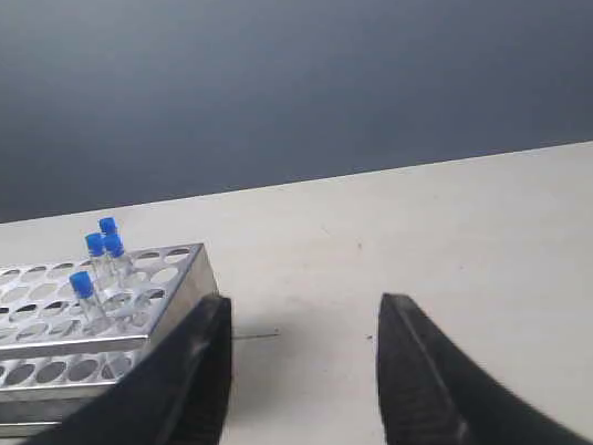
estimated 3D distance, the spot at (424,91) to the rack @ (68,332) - 75 cm
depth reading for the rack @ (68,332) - 38 cm
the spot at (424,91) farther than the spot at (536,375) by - 58 cm
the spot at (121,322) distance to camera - 37 cm
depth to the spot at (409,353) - 9 cm
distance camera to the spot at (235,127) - 104 cm
